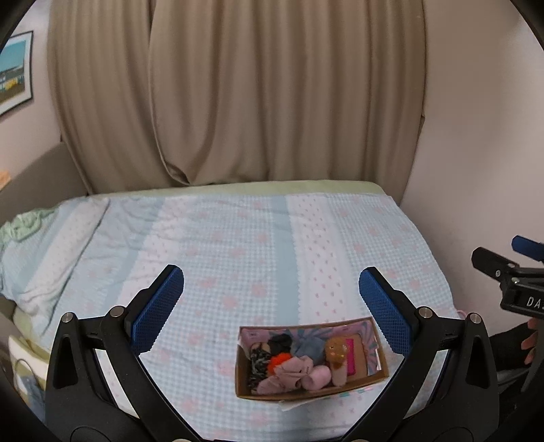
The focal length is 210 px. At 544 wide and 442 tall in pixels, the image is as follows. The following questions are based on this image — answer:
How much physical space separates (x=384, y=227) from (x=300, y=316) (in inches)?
20.77

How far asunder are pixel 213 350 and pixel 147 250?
48.9cm

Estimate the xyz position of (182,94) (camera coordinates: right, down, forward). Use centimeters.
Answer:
(-41.8, -53.3, 80.0)

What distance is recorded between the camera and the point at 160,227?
0.831 m

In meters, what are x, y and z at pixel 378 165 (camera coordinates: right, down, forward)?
(0.578, -0.242, 1.024)

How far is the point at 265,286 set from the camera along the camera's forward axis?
0.620m

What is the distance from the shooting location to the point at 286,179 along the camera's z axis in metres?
1.125

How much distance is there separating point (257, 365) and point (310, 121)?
3.240 feet

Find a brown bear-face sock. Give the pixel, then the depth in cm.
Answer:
[335,352], 37.5 cm

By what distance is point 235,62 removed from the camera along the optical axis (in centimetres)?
75.2

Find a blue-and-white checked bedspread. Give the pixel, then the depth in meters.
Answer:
[238, 245], 0.758 meters

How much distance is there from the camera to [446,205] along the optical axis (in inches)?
26.78

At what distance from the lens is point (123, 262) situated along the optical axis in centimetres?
66.5

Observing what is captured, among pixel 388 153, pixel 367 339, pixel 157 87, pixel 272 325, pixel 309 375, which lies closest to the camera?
pixel 309 375

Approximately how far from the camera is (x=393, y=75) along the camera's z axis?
69.6 centimetres

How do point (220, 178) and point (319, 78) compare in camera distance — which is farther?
point (220, 178)

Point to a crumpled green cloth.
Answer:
[24, 226]

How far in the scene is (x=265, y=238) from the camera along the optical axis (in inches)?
30.84

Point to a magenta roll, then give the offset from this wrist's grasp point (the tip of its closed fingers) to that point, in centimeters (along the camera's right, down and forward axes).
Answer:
[352, 357], offset (19.1, 31.9, 25.3)

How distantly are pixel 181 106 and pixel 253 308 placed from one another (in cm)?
89.5

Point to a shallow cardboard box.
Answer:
(381,376)

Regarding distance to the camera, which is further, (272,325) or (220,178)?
(220,178)
